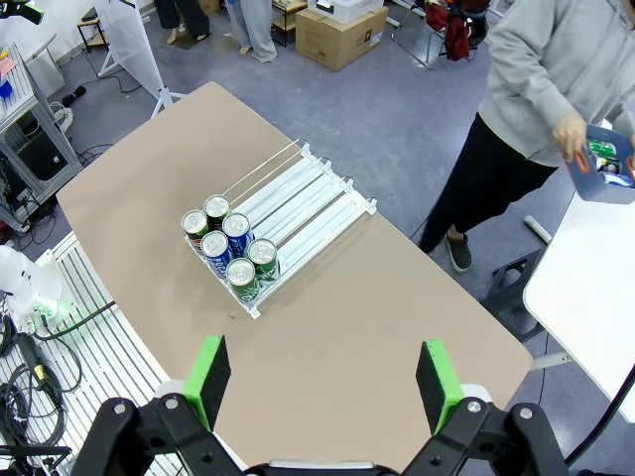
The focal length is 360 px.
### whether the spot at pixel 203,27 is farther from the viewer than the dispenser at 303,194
Yes.

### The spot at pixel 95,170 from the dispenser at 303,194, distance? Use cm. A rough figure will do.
Roughly 60 centimeters.

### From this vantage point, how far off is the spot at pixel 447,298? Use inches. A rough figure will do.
Roughly 30 inches.

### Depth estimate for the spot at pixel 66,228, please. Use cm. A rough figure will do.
Roughly 172 centimeters.

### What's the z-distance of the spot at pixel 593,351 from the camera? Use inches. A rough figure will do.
Roughly 28 inches.

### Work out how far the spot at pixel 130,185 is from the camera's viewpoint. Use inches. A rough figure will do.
Roughly 33 inches.

